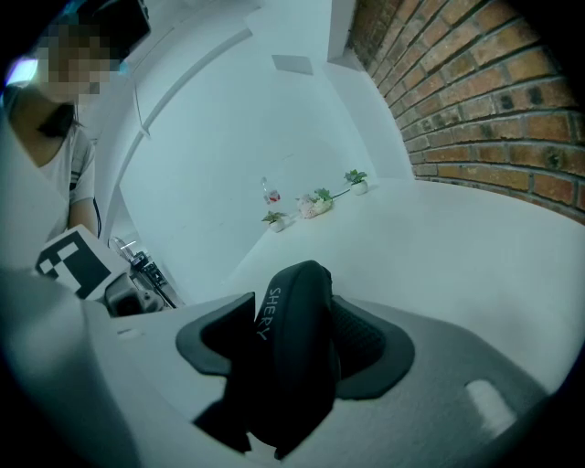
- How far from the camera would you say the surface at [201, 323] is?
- 0.060 metres
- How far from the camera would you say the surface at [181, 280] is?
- 1.199 metres
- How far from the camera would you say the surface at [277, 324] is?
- 0.095 metres
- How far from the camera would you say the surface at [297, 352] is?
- 0.081 metres
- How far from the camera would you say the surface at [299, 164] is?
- 0.739 metres
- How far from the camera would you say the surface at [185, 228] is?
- 0.987 metres
